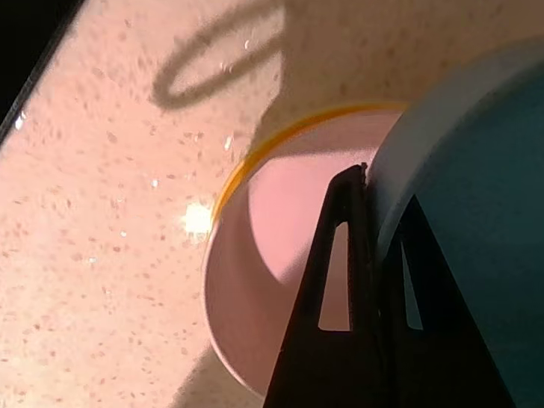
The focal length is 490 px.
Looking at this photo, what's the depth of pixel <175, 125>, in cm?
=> I'd estimate 21.7cm.
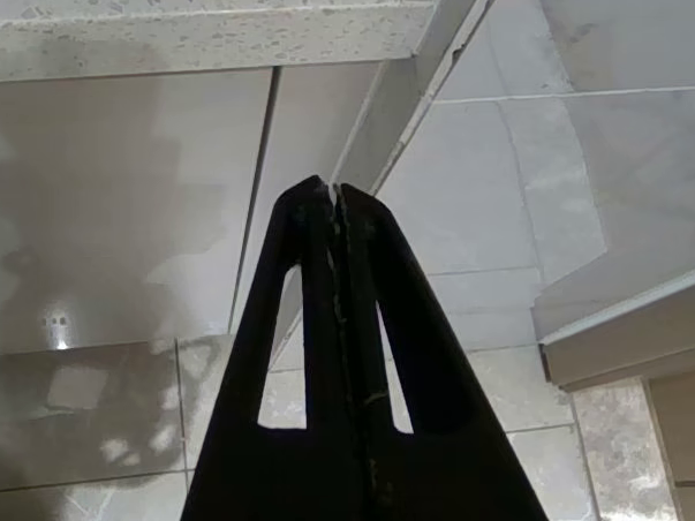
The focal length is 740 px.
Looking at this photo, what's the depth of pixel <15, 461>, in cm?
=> I'd estimate 105.9cm.
